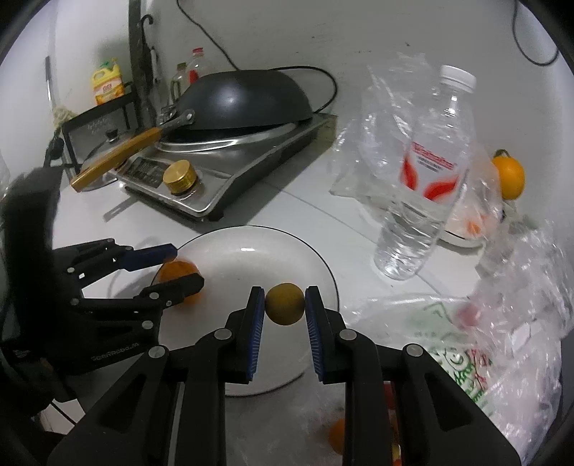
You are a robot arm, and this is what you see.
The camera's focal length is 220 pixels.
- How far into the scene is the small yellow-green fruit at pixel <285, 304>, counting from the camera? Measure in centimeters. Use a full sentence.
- Measured from the camera, the small yellow-green fruit at pixel <285, 304> is 11.5 cm away.
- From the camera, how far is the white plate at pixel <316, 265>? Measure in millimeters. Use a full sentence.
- The range from the camera to the white plate at pixel <316, 265> is 210 mm.
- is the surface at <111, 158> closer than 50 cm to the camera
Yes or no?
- yes
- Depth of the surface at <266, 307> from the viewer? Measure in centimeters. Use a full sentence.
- Relative to the camera, the surface at <266, 307> sits at a depth of 11.8 cm.
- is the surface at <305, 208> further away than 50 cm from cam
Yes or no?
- no
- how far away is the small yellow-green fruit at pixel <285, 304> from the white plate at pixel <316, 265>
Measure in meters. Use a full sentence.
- As the crow flies, the white plate at pixel <316, 265> to the small yellow-green fruit at pixel <285, 304> is 0.101 m.
